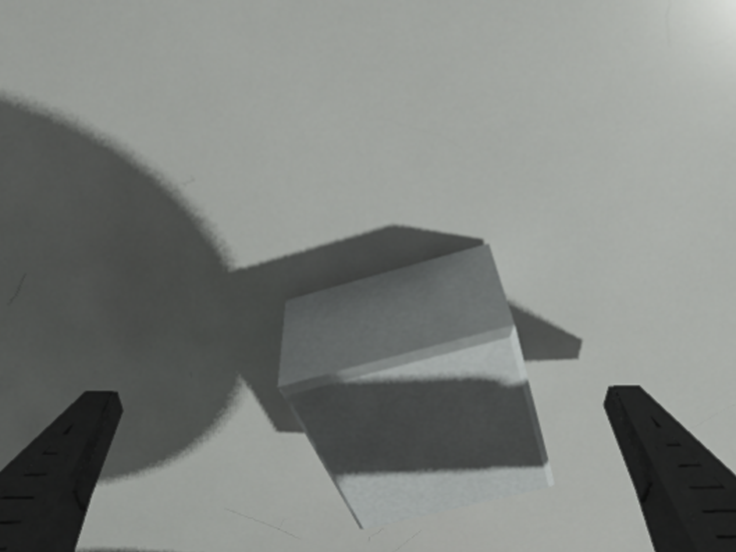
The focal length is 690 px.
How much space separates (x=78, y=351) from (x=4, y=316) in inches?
0.49

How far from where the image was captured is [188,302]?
0.11m

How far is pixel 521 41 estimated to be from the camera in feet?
0.29

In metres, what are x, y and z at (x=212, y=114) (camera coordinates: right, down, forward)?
(-0.021, -0.022, 0.093)

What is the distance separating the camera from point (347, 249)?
107 millimetres

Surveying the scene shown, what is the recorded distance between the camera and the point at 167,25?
86mm

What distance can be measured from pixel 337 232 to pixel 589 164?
3.8 cm

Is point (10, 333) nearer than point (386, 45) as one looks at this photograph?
No

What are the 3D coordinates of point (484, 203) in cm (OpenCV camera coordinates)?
(1.7, -1.1, 10.3)

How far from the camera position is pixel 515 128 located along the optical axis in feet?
0.31

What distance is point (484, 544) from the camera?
0.16m

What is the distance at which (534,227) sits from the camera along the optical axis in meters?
0.11

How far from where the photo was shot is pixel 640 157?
9.9 cm

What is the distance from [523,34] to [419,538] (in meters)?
0.11
